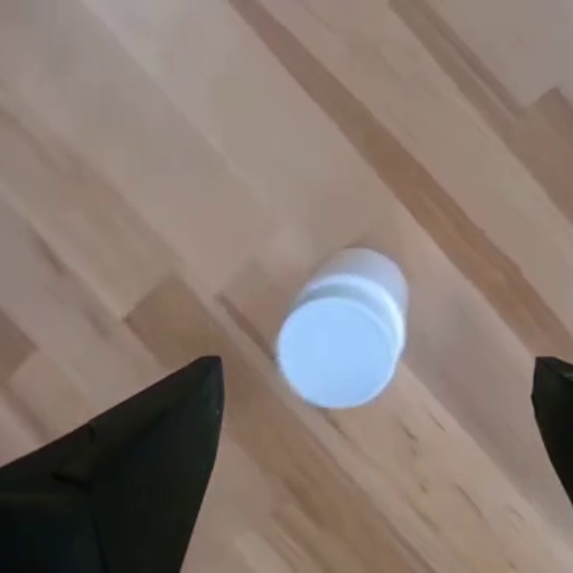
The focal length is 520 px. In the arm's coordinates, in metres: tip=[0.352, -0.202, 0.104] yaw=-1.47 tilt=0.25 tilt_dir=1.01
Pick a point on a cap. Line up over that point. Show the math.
Cap: at (373, 378)
Going straight down, the gripper lands at: (404, 315)
Error right in the image ≈ -0.009 m
Error up in the image ≈ -0.016 m
Image right, in the arm's axes = (cos(yaw), sin(yaw)) = (cos(-1.47), sin(-1.47)) = (0.101, -0.995)
Image up, in the arm's axes = (-sin(yaw), cos(yaw)) = (0.995, 0.101)
Move = error right * image right + error up * image up = -0.009 * (0.101, -0.995) + (-0.016) * (0.995, 0.101) = (-0.017, 0.007) m
New position = tip + move = (0.352, -0.202) + (-0.017, 0.007) = (0.335, -0.195) m
Distance to move = sqrt((-0.017)^2 + 0.007^2) = 0.018 m
Lined up to begin with (within 0.02 m)? 0.018 < 0.02, so yes
